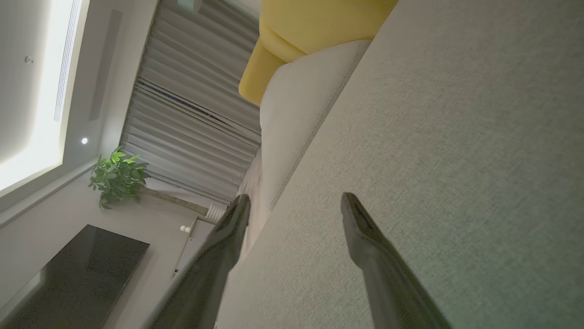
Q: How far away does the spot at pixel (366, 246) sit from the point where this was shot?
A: Looks like 3.0 in.
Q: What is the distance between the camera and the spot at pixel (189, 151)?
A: The camera is 149.1 in from the spot at pixel (189, 151).
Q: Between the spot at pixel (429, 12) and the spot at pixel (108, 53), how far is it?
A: I get 153.8 in.
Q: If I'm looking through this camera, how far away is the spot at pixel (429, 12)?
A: Looks like 9.9 in.
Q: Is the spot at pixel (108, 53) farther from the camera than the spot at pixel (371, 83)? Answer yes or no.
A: yes
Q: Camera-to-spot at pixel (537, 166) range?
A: The spot at pixel (537, 166) sits about 4.4 in away.
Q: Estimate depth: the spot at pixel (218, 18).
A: The spot at pixel (218, 18) sits about 119.8 in away.
